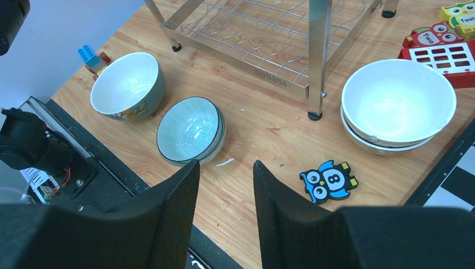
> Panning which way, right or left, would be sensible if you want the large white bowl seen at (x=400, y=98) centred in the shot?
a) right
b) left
a
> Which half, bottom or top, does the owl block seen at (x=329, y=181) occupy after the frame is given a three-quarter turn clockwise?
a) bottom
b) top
b
